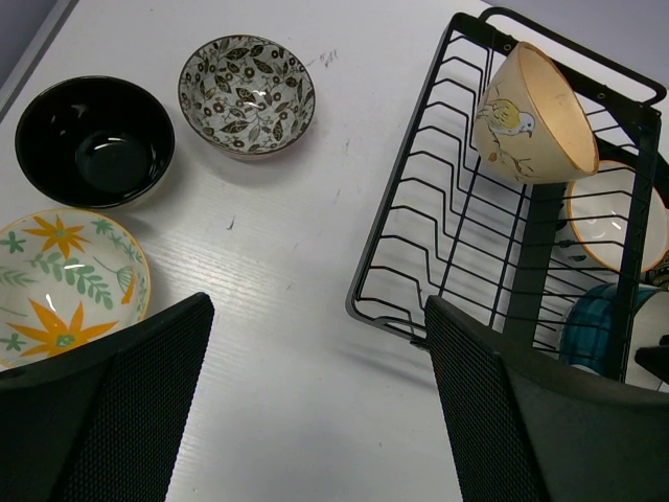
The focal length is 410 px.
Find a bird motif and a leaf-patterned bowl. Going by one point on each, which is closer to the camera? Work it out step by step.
Bird motif: pixel (509, 116), depth ≈ 29.2 cm
Leaf-patterned bowl: pixel (247, 94), depth ≈ 40.2 cm
Compare the depths: 29.2 < 40.2
Closer to the camera: bird motif
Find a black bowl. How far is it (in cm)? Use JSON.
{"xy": [94, 139], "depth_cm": 35.3}
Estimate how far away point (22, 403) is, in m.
0.06
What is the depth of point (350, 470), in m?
0.36
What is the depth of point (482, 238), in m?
0.43
